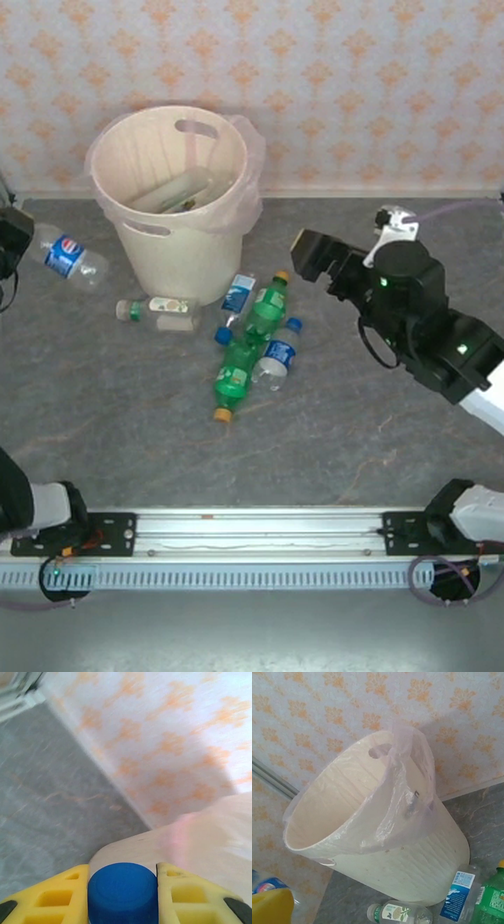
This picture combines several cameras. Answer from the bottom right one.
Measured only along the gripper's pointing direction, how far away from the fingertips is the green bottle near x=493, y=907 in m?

0.195 m

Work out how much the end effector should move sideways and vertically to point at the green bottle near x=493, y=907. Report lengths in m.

right 0.130 m, then down 0.222 m

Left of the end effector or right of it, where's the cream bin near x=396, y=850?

left

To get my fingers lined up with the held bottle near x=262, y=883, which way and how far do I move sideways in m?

left 0.264 m

